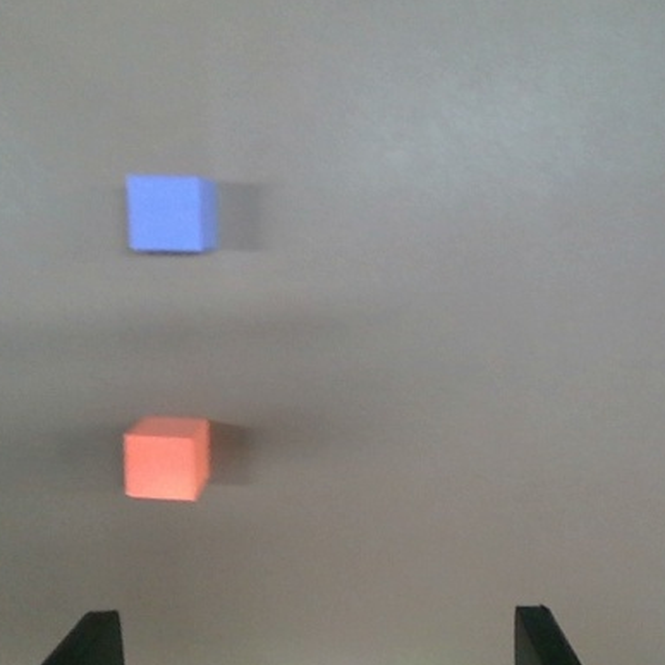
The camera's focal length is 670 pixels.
Assuming the orange block at pixel (x=165, y=451) stays put, should the blue block at pixel (x=174, y=210) be carried down or up in the picture to reach it?
down

Looking at the gripper camera image, is the blue block at pixel (x=174, y=210) wider than 0.2 m?
no

